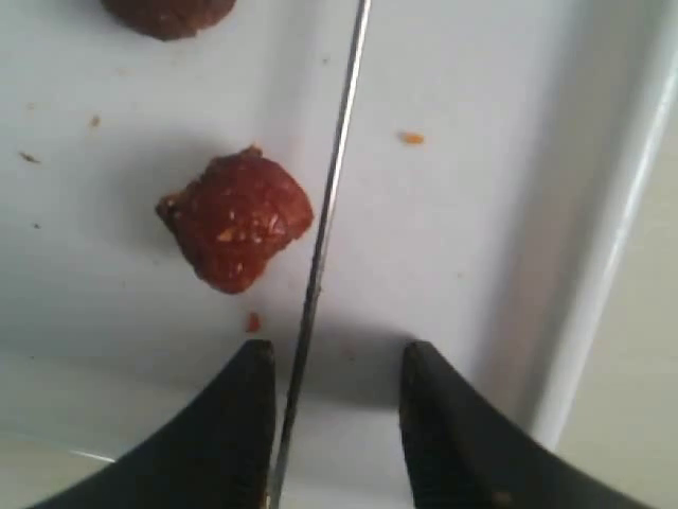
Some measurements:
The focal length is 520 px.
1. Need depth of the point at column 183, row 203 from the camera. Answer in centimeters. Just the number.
9.8
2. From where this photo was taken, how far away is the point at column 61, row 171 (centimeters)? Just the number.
12.2
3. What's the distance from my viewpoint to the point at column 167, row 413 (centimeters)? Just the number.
13.4
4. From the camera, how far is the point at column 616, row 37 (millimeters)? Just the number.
101
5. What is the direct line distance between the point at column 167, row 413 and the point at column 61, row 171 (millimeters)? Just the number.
65
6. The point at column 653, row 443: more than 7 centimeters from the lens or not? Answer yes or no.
yes
